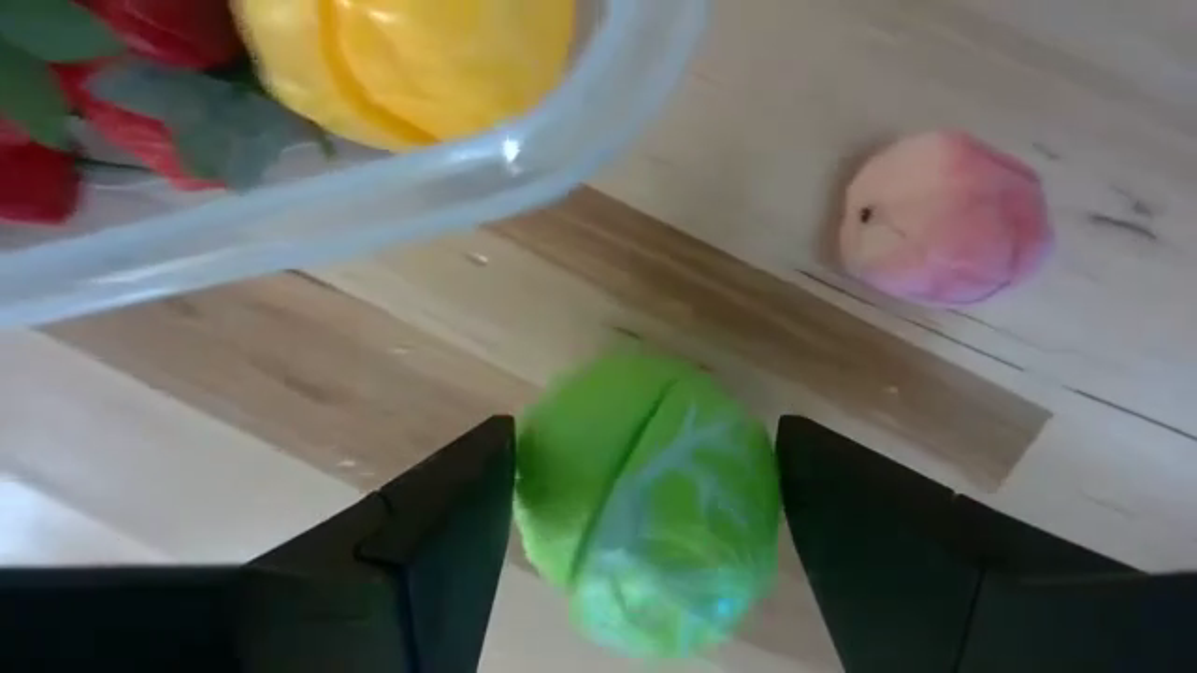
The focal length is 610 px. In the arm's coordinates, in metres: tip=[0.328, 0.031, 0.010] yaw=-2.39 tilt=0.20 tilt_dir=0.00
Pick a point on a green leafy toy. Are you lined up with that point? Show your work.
Green leafy toy: at (644, 505)
Spot straight below the gripper: (659, 447)
Offset right in the image ≈ -0.001 m
Offset up in the image ≈ 0.001 m
Image right, in the arm's axes = (cos(yaw), sin(yaw)) = (cos(-2.39), sin(-2.39)) = (-0.731, -0.683)
Image up, in the arm's axes = (-sin(yaw), cos(yaw)) = (0.683, -0.731)
Move = offset right × image right + offset up × image up = -0.001 × (-0.731, -0.683) + 0.001 × (0.683, -0.731) = (0.001, 0.000) m
New position = tip + move = (0.328, 0.031) + (0.001, 0.000) = (0.329, 0.031) m
Length of the move = √(0.001² + 0.000²) = 0.001 m
Lined up (within 0.02 m)? 0.001 < 0.02, so yes
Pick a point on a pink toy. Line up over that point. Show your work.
Pink toy: at (943, 214)
Spot straight below the gripper: (659, 447)
Offset right in the image ≈ 0.044 m
Offset up in the image ≈ 0.041 m
Image right, in the arm's axes = (cos(yaw), sin(yaw)) = (cos(-2.39), sin(-2.39)) = (-0.731, -0.683)
Image up, in the arm's axes = (-sin(yaw), cos(yaw)) = (0.683, -0.731)
Move = offset right × image right + offset up × image up = 0.044 × (-0.731, -0.683) + 0.041 × (0.683, -0.731) = (-0.004, -0.060) m
New position = tip + move = (0.328, 0.031) + (-0.004, -0.060) = (0.324, -0.029) m
Length of the move = √((-0.004)² + (-0.060)²) = 0.060 m
Already lined up (within 0.02 m)? 0.060 ≥ 0.02, so no
